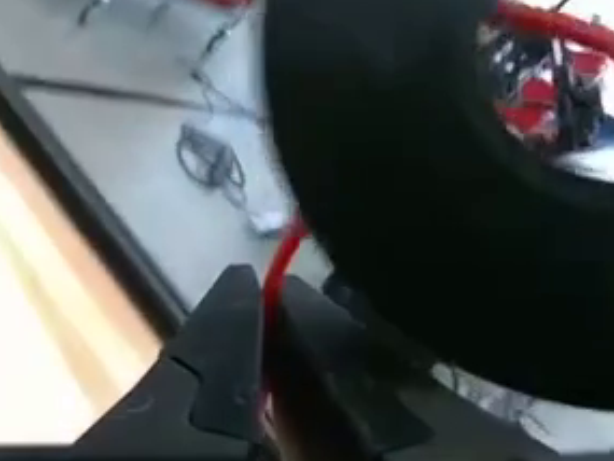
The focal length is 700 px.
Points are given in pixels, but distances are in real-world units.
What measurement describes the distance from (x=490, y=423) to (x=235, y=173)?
2.716m

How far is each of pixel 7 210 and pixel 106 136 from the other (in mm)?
1920

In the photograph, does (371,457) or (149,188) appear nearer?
(371,457)

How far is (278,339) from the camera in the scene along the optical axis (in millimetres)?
91

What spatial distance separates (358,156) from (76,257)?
1.163ft

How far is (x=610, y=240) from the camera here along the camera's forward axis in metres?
0.072

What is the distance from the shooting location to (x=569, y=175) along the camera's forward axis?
7.1 centimetres

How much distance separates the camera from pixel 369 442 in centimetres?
6.4

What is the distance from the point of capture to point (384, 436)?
0.209 ft

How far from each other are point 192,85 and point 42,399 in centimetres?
298.8

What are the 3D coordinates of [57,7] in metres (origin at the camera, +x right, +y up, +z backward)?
(-1.018, 0.909, -2.675)

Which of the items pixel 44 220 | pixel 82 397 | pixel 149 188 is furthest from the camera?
pixel 149 188

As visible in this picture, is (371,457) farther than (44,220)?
No

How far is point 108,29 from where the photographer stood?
114.40 inches

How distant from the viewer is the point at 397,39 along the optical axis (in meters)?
0.069

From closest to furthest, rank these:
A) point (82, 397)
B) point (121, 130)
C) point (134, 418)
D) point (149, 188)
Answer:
point (134, 418) < point (82, 397) < point (149, 188) < point (121, 130)

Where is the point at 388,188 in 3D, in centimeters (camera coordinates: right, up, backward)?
(0.8, 0.4, -7.4)

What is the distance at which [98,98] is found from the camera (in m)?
2.385

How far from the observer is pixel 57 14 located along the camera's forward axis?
2.640 metres

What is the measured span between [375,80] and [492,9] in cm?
1.2

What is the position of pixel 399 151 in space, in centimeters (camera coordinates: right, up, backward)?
(0.9, 0.8, -7.2)

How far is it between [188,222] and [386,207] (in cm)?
215.5

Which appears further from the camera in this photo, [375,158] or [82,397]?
[82,397]
